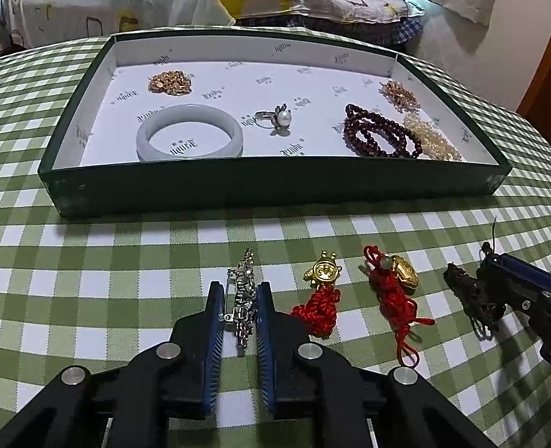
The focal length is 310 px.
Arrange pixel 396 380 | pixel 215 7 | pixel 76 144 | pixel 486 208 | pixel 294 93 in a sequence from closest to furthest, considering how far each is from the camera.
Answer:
pixel 396 380
pixel 76 144
pixel 486 208
pixel 294 93
pixel 215 7

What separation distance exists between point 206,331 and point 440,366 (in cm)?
11.7

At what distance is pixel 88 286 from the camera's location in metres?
0.119

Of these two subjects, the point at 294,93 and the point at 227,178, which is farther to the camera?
the point at 294,93

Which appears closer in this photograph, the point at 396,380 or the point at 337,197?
the point at 396,380

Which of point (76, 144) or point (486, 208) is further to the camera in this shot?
point (486, 208)

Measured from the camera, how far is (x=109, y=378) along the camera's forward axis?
0.065 metres

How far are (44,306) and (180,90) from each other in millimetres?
193

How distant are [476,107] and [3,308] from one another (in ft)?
1.851

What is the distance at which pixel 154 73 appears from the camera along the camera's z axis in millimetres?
246

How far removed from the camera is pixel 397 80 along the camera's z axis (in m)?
0.326

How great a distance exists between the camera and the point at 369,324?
0.440 feet

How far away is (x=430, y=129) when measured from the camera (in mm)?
246

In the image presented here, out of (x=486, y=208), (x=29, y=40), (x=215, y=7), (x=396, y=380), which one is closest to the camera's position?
(x=396, y=380)

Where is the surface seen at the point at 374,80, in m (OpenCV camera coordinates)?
(0.119, -0.164, 0.317)

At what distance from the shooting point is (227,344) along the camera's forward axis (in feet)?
0.387

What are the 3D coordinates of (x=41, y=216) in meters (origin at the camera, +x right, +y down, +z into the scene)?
(-0.129, -0.004, 0.134)

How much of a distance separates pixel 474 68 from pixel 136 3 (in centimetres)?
160.6

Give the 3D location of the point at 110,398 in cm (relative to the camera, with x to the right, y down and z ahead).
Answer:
(-3.9, 4.4, 5.9)

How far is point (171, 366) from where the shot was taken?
0.070 meters

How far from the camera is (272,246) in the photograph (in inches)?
5.99

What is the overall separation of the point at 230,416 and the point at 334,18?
0.869 m

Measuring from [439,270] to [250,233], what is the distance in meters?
0.113
